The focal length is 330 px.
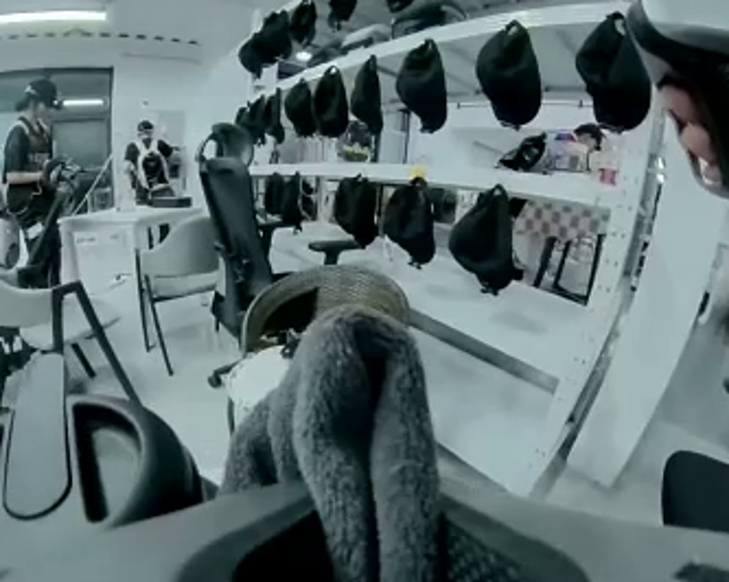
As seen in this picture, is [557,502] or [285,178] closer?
[557,502]

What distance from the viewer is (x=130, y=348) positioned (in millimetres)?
1711

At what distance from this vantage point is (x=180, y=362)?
1.65 m

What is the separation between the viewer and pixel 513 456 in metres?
0.99

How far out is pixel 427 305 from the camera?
104.7cm

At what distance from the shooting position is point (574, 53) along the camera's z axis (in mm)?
741

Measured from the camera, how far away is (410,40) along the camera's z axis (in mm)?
898

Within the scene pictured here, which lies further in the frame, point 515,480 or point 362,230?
point 362,230

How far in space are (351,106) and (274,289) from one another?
67.9 cm

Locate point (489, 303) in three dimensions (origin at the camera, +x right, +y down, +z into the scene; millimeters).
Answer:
(425, 38, 1079)

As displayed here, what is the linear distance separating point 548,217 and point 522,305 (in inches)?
52.92

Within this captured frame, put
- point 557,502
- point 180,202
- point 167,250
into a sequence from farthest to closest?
1. point 180,202
2. point 167,250
3. point 557,502

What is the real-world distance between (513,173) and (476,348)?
3.672 feet

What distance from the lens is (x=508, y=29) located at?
0.66m

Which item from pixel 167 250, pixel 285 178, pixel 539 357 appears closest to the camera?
pixel 539 357

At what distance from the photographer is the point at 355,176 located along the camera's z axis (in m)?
1.14

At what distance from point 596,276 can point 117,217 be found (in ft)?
7.12

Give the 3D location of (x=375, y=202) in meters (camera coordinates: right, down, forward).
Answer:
(0.039, -0.315, 1.150)

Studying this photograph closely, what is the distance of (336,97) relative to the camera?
1147mm

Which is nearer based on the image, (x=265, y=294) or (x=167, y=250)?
(x=265, y=294)

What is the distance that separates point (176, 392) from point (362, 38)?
72.58 inches

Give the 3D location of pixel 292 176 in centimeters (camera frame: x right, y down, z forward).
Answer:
(-33.0, -53.1, 146.0)

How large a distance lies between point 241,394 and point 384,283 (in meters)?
0.55
